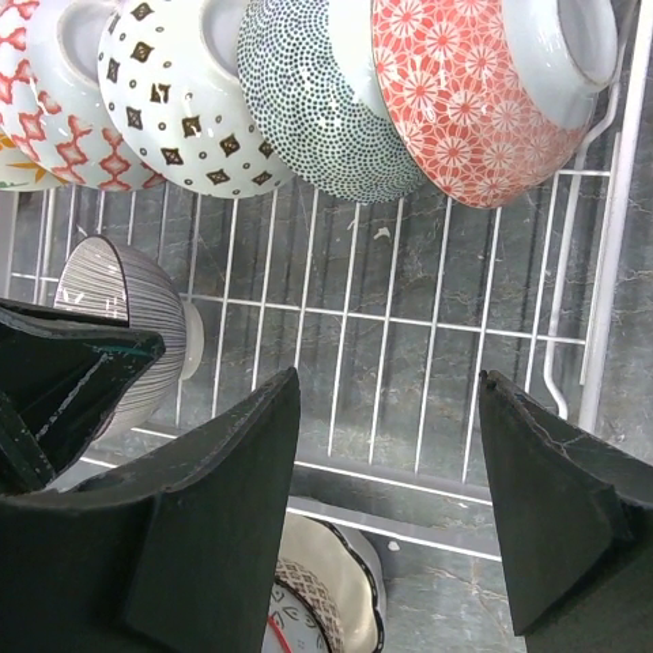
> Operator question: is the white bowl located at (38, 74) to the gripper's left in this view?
Yes.
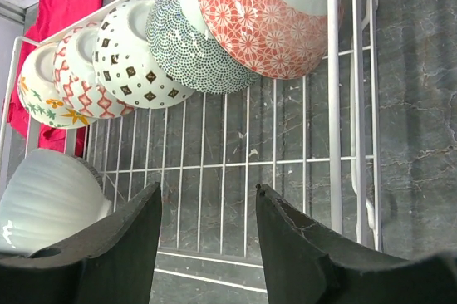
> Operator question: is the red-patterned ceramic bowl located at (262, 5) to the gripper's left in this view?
No.
